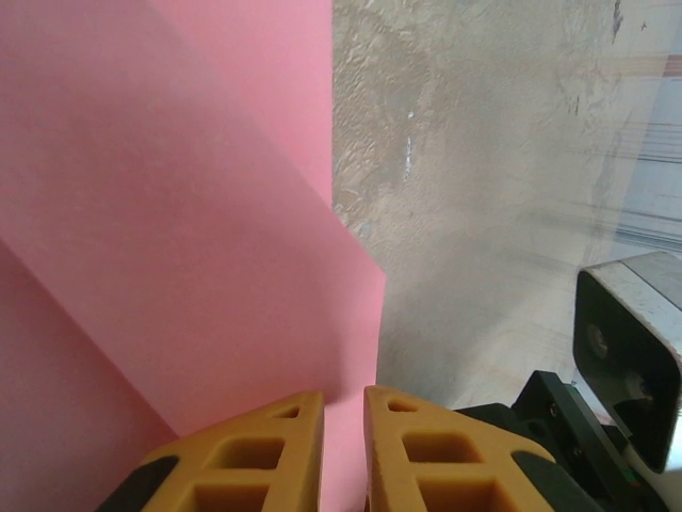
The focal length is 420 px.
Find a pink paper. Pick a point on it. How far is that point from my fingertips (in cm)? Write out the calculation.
Where the fingertips would meet: at (340, 405), depth ~ 9.4 cm
Pink paper: at (168, 226), depth ~ 6.2 cm
Forward = object depth - fingertip depth = 6.2 - 9.4 = -3.2 cm
Right of the fingertips ~ -2.6 cm
Down from the fingertips ~ -3.8 cm
Straight-line distance = sqrt(forward**2 + right**2 + down**2) = sqrt((-3.2)**2 + (-2.6)**2 + (-3.8)**2) = 5.6 cm
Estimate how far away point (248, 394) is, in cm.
8.2
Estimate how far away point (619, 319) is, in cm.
11.1
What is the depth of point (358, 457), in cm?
12.6
